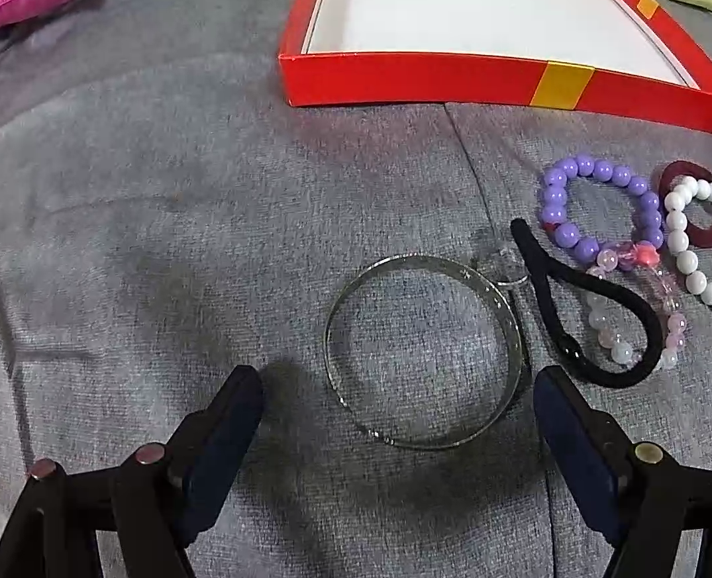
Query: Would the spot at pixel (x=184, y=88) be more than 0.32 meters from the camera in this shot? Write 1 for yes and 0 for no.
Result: 0
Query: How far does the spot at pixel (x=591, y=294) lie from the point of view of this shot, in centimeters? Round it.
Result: about 13 centimeters
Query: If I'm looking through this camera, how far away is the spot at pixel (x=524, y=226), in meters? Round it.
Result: about 0.13 meters
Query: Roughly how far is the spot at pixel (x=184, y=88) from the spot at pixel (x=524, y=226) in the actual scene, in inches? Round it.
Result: about 8 inches
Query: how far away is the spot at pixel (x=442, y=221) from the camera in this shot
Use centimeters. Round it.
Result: about 15 centimeters
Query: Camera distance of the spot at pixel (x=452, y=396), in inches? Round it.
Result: about 5 inches
